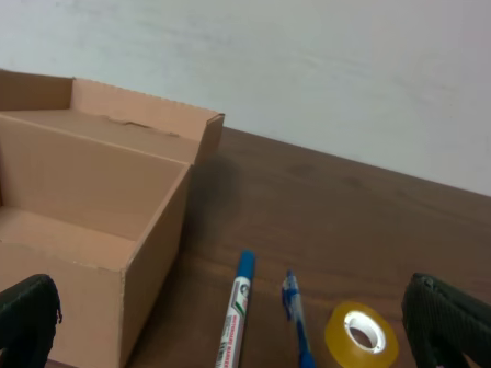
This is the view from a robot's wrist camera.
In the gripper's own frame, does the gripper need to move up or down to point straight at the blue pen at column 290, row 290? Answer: For pointing at the blue pen at column 290, row 290, the required vertical shift in the end effector's frame is down.
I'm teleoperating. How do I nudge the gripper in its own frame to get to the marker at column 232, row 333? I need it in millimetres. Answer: In the tool frame, the offset from the fingertips to the marker at column 232, row 333 is 3 mm to the right, 149 mm down and 121 mm forward.
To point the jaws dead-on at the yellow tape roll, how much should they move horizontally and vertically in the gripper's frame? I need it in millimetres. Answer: 92 mm to the right and 168 mm down in the gripper's frame.
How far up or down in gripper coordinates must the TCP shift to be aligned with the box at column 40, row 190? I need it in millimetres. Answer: The gripper's vertical error to the box at column 40, row 190, expressed in its own frame, is 83 mm down.
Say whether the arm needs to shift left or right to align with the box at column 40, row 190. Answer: Hmm, left.
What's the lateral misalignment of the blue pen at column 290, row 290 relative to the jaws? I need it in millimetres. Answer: 56 mm to the right or so.
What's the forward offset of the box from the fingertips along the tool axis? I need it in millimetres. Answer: 228 mm or so.
